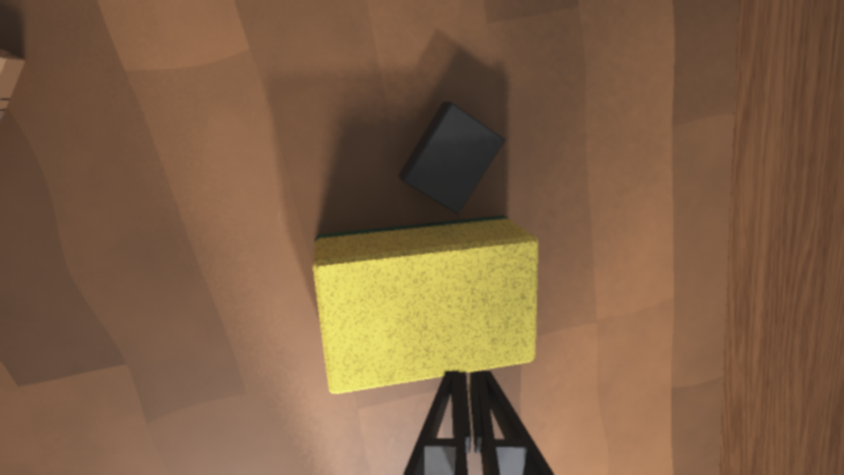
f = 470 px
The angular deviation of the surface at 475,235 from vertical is 0 degrees.
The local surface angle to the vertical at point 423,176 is 90 degrees.
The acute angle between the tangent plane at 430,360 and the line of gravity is 90 degrees.
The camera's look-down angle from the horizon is 70 degrees.
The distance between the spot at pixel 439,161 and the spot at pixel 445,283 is 54 mm.
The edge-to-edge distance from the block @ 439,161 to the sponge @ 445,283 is 7 mm.
